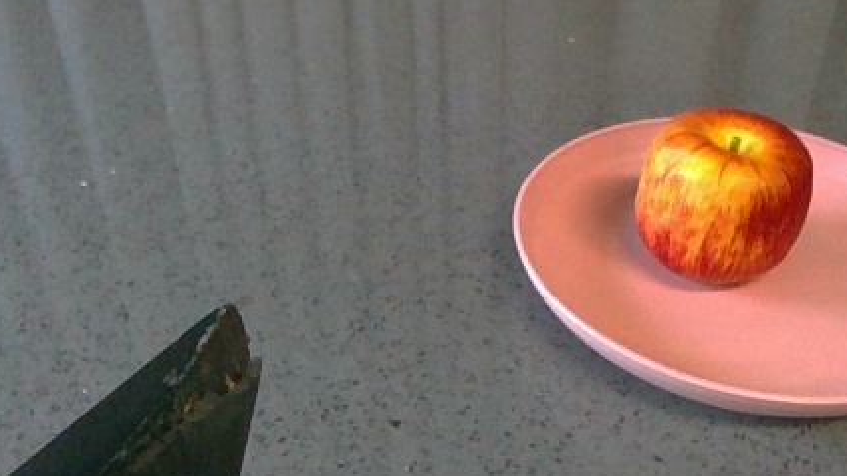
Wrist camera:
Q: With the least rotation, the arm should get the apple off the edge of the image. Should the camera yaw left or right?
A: Left.
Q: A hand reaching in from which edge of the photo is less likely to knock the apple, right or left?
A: Left.
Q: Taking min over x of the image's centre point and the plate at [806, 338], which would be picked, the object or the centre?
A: The centre.
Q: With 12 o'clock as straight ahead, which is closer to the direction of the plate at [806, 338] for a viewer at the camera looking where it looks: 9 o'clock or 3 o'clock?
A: 3 o'clock.
